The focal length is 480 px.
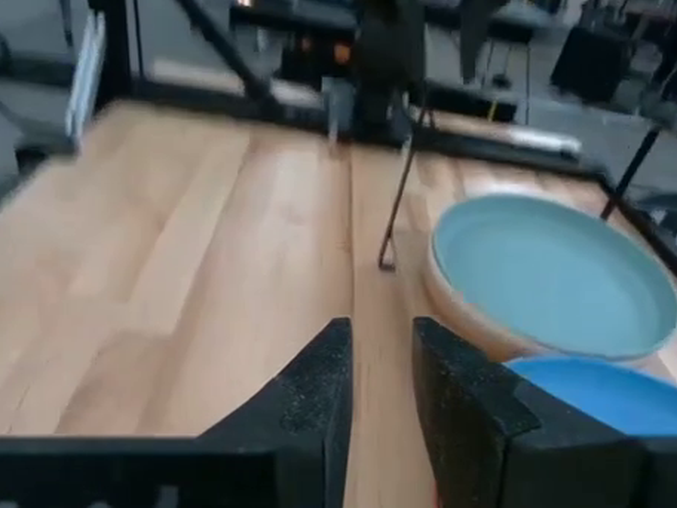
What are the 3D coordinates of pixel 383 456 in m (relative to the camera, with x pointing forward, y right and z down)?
(0.311, 0.029, 0.131)

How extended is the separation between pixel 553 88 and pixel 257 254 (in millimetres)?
4542

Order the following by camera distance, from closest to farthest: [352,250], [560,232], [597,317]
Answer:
[597,317]
[560,232]
[352,250]

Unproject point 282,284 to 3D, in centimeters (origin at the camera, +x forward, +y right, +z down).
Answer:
(42.4, -4.9, 2.7)

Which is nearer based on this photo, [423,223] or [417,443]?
[417,443]

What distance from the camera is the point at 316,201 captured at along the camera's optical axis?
547mm

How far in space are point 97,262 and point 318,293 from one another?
188mm

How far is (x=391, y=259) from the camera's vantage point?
0.482 meters

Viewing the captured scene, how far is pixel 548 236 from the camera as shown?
1.431 ft

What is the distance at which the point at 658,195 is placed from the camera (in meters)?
0.650

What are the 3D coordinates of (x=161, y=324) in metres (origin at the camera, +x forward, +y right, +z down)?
(0.364, -0.134, 0.053)

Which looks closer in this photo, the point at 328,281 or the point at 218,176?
the point at 328,281

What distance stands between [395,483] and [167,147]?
1.506ft

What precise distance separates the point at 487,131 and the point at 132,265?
2.010 ft

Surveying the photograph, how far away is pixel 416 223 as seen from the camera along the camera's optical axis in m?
0.548

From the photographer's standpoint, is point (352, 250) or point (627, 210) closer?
point (352, 250)

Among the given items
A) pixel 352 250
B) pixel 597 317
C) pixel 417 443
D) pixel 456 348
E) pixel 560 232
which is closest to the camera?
pixel 456 348

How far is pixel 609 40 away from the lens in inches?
152.94

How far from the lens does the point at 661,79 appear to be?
393.0 cm

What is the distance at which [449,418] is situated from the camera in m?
0.083

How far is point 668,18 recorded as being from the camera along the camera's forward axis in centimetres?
381.0

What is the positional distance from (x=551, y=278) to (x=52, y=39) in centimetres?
369.6

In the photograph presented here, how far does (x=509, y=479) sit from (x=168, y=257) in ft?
1.325
